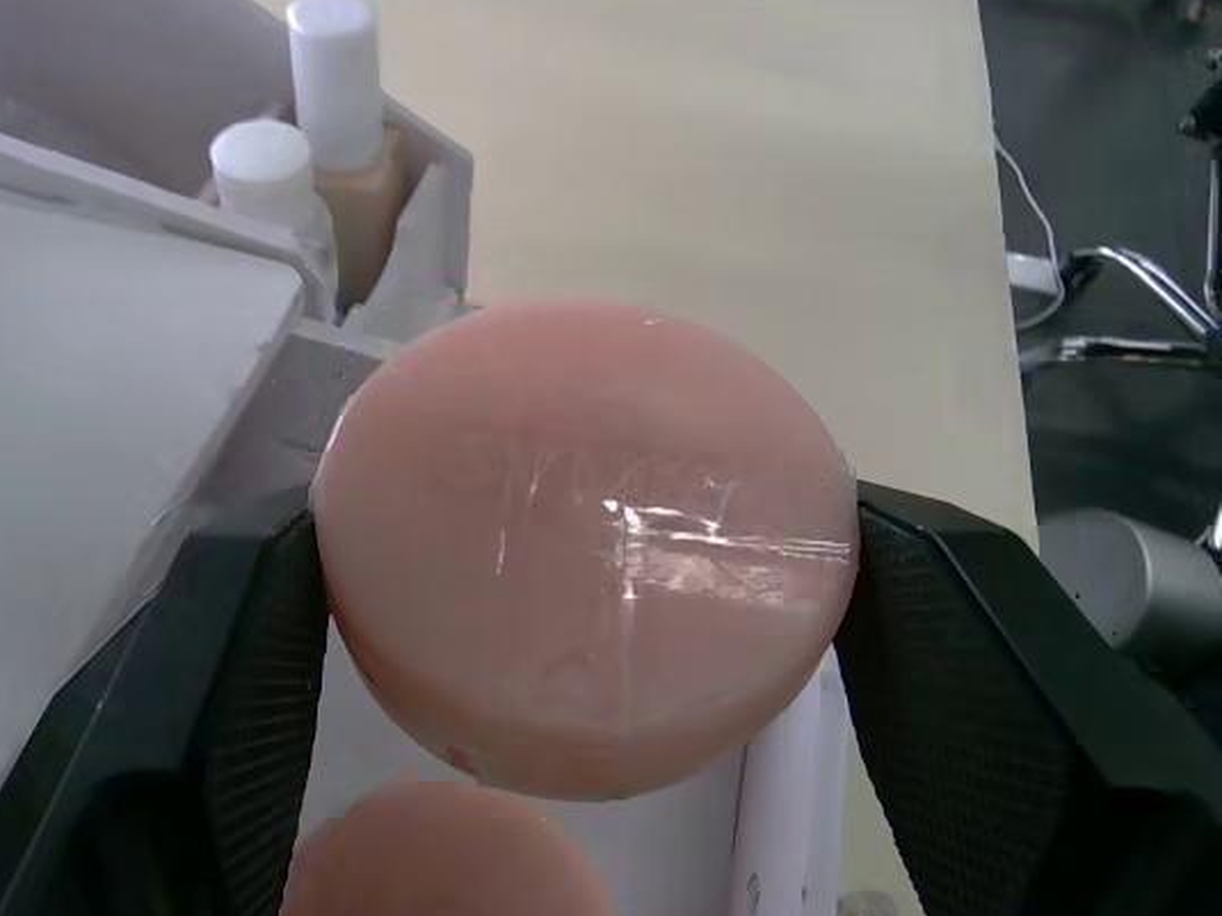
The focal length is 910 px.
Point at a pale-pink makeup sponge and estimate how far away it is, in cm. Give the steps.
Pixel: (588, 540)
Edge pixels: (361, 674), (805, 403)
Apparent span = √((805 − 361)² + (674 − 403)²) = 520 px
Physical span ≈ 5.4 cm
Depth = focal length × physical span / apparent span = 910 × 5.4 / 520 = 9.4 cm
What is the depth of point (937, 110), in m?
0.440
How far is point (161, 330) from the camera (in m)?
0.162
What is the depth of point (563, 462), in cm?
9.2
